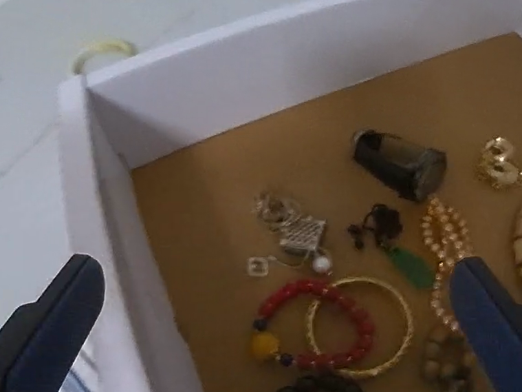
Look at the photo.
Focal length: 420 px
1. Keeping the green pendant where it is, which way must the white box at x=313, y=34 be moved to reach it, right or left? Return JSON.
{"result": "right"}
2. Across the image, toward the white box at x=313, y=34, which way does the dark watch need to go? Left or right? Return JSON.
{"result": "left"}
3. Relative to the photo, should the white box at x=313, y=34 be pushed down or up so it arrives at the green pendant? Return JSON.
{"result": "down"}
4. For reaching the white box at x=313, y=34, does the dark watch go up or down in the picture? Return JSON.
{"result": "up"}
